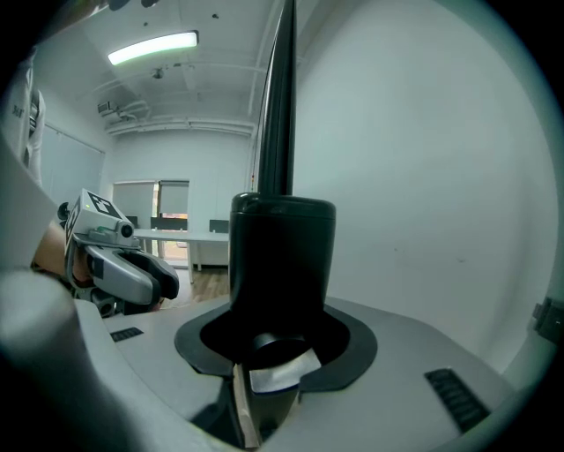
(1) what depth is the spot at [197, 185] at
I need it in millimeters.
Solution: 2248
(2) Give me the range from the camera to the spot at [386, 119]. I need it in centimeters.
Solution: 39.5
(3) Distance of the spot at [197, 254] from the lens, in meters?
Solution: 2.294
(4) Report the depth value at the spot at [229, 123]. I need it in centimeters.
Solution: 196.2
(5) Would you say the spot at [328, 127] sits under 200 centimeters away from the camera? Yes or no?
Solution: yes
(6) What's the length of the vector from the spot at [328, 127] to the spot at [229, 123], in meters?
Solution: 2.088
